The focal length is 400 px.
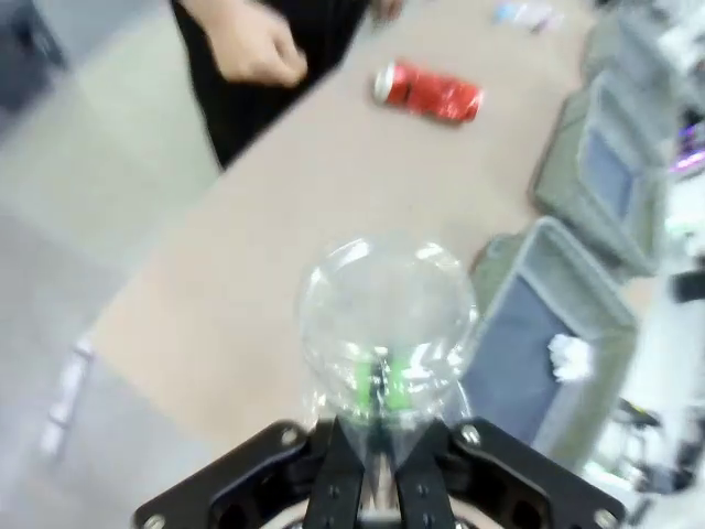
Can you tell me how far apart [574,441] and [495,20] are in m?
0.67

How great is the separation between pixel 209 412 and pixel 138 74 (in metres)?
1.52

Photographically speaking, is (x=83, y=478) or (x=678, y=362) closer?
(x=678, y=362)

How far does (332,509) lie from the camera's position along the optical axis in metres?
0.08

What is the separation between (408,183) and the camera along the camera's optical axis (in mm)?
442

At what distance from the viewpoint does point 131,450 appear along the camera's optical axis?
3.344ft

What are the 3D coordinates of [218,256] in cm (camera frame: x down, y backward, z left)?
(-1.5, -36.5, 13.2)

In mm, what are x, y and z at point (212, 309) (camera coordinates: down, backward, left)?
(34, -354, 135)

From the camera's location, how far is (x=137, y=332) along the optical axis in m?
0.33

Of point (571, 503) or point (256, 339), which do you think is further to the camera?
point (256, 339)

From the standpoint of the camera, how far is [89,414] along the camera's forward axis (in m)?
1.00

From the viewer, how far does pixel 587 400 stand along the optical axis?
1.387 ft

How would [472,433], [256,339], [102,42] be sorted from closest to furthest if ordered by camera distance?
[472,433], [256,339], [102,42]

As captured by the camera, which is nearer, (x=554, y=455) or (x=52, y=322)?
(x=554, y=455)

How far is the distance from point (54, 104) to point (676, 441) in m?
2.35

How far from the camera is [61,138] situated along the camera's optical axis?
115.3cm

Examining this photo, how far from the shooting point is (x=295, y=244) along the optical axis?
39.0cm

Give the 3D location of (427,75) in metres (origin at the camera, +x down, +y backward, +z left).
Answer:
(-0.237, -0.437, -0.084)

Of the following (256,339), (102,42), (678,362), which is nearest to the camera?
(256,339)

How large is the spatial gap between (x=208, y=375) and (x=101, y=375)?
985 mm

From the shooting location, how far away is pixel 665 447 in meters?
0.70

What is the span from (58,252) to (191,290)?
1135mm

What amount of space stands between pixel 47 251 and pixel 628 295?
158.6 cm
